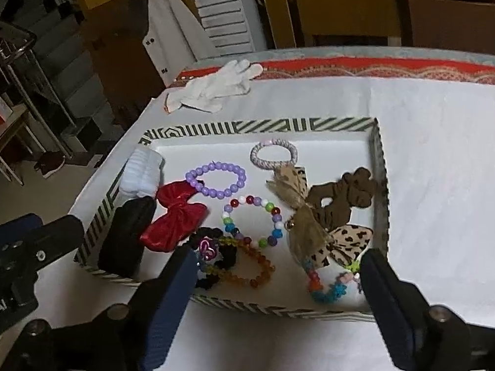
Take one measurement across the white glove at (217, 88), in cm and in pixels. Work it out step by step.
Physical size ≈ 18.9 cm
Endpoints: (168, 112), (262, 68)
Size in the image = √((262 − 168)² + (112 − 68)²) = 104 px
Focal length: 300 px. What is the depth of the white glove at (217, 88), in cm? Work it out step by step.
Distance from the camera = focal length × physical size / size in the image = 300 × 18.9 / 104 = 54.5 cm
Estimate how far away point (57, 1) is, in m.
2.395
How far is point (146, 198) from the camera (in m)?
0.344
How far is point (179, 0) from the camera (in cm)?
87.2
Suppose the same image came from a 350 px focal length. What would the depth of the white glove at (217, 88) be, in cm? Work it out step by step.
Distance from the camera = focal length × physical size / size in the image = 350 × 18.9 / 104 = 63.6 cm
